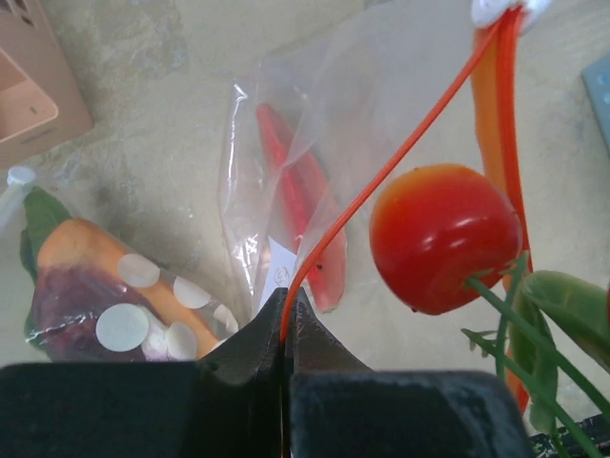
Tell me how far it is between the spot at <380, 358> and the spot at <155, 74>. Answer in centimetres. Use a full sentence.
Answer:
In the real scene, the spot at <380, 358> and the spot at <155, 74> are separated by 31.2 centimetres, point to point.
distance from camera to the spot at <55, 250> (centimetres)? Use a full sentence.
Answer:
The z-distance from the camera to the spot at <55, 250> is 24.0 centimetres.
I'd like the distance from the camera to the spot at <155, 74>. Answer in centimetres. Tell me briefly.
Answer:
The spot at <155, 74> sits 31.7 centimetres from the camera.
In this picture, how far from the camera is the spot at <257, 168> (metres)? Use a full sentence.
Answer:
The estimated depth of the spot at <257, 168> from the camera is 0.322 metres.
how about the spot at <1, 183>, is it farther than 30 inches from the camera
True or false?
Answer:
false
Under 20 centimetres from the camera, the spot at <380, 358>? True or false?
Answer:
false
